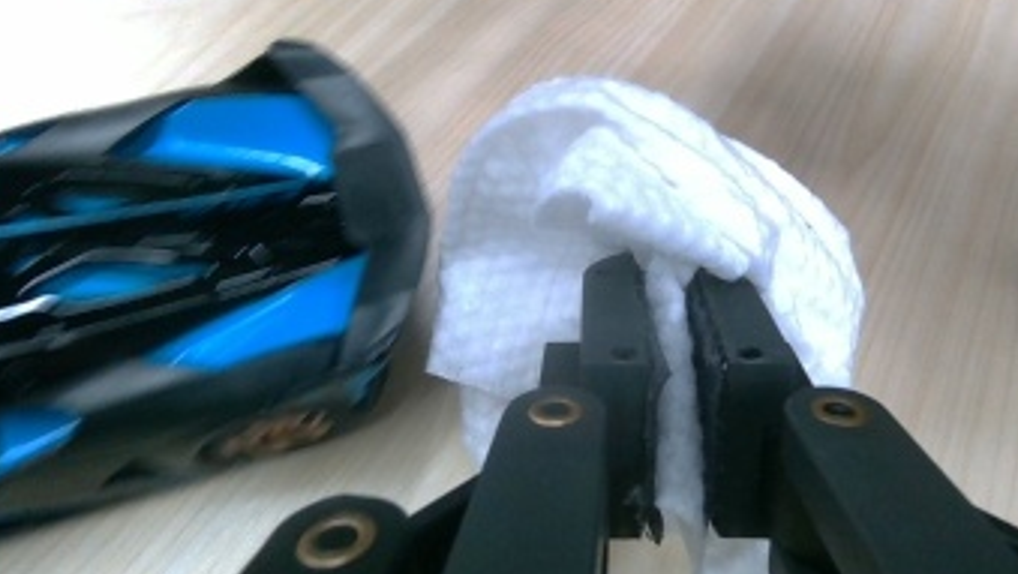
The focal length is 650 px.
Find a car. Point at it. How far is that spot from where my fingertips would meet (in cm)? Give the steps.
Where the fingertips would meet: at (653, 310), depth ≈ 11.4 cm
Car: at (172, 280), depth ≈ 10.0 cm
Ahead = object depth - fingertip depth = 10.0 - 11.4 = -1.4 cm
Right of the fingertips ≈ -7.5 cm
Down from the fingertips ≈ -0.5 cm
Distance = √(ahead² + right² + down²) = √((-1.4)² + (-7.5)² + (-0.5)²) = 7.6 cm
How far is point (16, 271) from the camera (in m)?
0.09
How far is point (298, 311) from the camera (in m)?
0.10
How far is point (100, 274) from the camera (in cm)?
9.6
